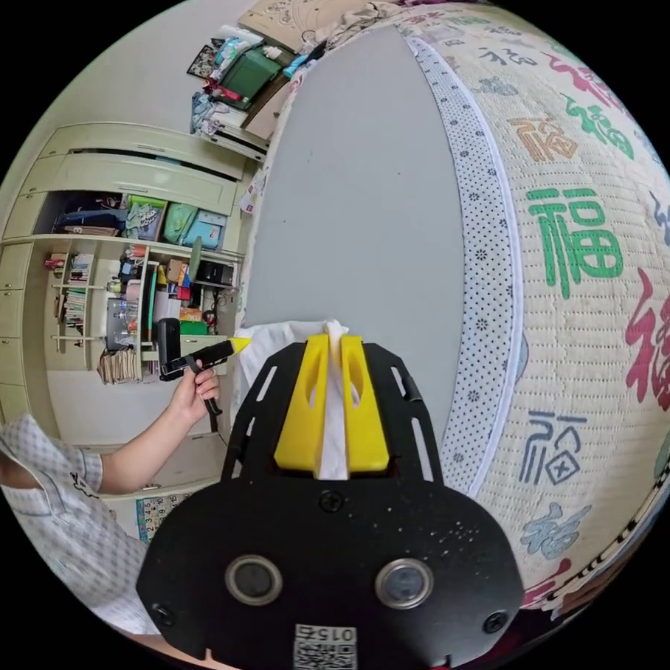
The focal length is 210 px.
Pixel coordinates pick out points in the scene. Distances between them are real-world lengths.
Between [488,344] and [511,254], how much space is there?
0.09 metres

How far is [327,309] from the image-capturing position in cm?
30.2

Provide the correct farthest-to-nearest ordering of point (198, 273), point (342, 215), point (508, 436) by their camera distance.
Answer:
1. point (198, 273)
2. point (342, 215)
3. point (508, 436)

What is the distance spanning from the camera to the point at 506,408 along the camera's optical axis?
149mm

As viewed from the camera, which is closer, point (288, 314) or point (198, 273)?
point (288, 314)

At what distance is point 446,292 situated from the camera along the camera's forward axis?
192 mm

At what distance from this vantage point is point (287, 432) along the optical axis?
6.6cm

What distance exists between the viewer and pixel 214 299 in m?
2.49

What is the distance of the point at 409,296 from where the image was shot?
220 millimetres

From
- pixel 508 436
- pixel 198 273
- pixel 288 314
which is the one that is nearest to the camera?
pixel 508 436

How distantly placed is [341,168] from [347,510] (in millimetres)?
421

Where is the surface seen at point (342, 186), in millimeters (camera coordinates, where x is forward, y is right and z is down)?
(291, 12, -242)

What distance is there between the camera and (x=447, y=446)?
0.18m

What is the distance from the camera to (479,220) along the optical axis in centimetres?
16.7

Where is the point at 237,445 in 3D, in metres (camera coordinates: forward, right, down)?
(0.061, -0.034, 0.038)

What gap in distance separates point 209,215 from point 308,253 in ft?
7.89

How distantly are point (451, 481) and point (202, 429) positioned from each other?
10.911ft

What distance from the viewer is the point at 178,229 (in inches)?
66.10

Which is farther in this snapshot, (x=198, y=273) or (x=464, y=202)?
(x=198, y=273)

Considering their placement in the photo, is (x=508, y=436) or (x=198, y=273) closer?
(x=508, y=436)

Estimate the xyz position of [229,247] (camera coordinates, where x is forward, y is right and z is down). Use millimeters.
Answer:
(2078, -1196, -995)

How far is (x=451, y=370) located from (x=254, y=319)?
1.398ft

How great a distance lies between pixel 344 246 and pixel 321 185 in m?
0.16
